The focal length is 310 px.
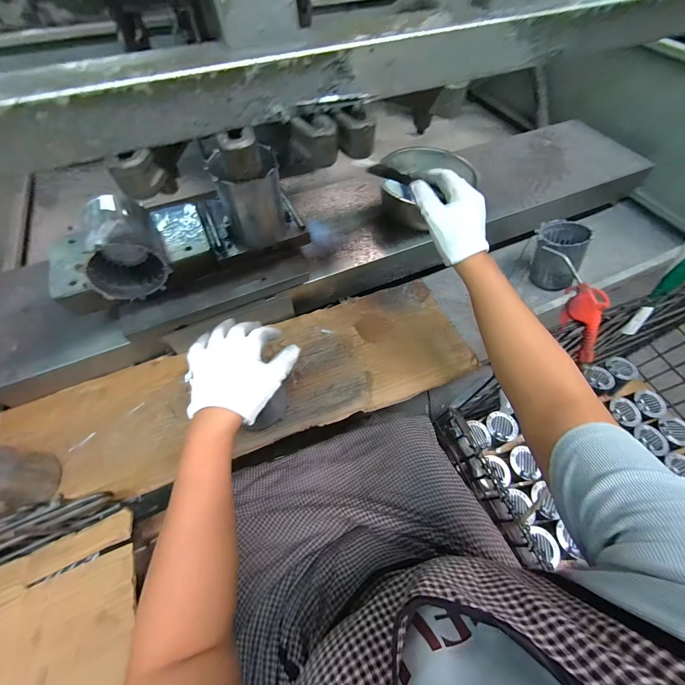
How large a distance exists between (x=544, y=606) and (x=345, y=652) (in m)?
0.149

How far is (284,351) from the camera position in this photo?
38.5 centimetres

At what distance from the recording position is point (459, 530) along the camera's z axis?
0.471 m

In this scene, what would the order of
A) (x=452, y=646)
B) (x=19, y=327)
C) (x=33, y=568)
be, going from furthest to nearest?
(x=19, y=327) > (x=33, y=568) > (x=452, y=646)

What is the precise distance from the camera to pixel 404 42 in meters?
0.247

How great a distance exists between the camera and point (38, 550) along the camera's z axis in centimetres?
39.2

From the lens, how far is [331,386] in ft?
1.627

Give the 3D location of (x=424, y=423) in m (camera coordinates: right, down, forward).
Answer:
(0.185, 0.183, 0.691)

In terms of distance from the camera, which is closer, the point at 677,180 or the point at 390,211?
the point at 390,211

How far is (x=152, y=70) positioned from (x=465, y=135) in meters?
0.992

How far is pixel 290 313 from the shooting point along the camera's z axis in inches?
22.31

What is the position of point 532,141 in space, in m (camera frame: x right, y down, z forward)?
(0.486, -0.515, 0.783)

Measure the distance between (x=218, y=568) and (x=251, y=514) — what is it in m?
0.329

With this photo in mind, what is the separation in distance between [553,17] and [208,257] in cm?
47.1

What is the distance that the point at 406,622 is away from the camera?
9.19 inches

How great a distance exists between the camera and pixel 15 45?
385 mm

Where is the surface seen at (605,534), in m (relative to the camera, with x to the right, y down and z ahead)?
(0.192, 0.140, 0.223)

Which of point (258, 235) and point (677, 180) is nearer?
point (258, 235)

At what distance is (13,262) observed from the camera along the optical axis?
2.272ft

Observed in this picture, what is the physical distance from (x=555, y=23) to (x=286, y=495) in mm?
765

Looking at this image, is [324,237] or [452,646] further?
[324,237]

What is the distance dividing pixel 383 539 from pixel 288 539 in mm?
170

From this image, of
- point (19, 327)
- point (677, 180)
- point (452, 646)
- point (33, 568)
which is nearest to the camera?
point (452, 646)
